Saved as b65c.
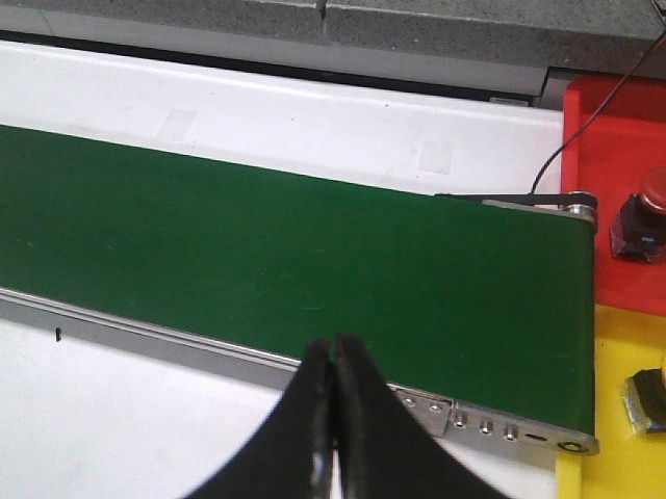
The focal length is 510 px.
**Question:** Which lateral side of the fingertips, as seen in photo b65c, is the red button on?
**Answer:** Right

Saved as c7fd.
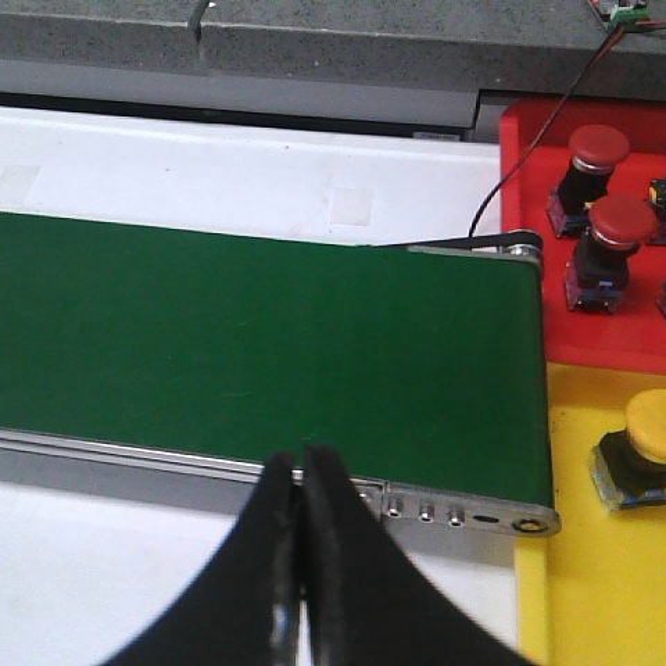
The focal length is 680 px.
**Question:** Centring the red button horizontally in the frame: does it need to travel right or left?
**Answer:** Left

